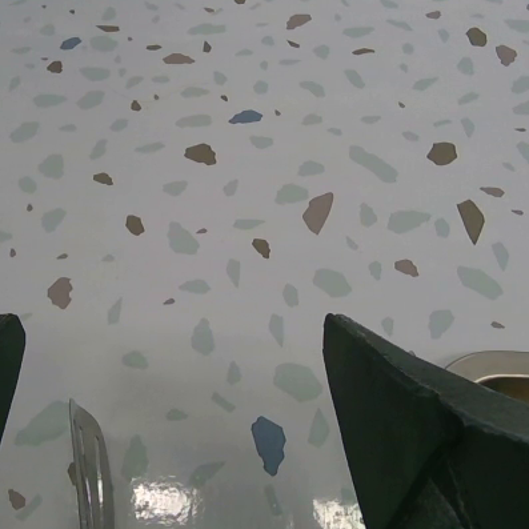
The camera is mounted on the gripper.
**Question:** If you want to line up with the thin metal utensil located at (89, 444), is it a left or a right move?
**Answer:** left

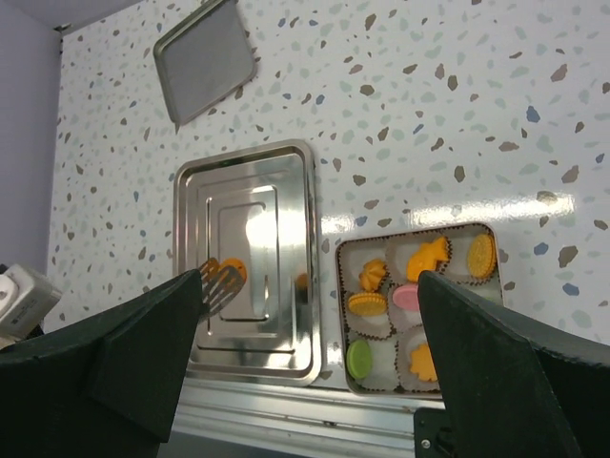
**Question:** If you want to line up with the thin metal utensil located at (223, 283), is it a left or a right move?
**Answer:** left

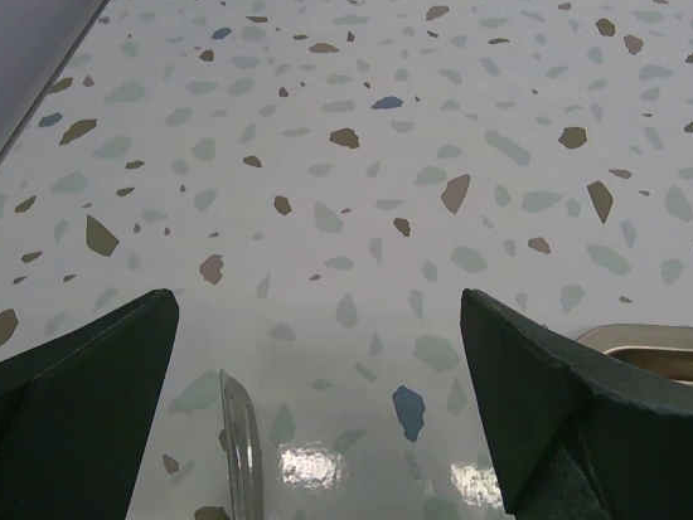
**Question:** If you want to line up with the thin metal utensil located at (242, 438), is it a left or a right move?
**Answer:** left

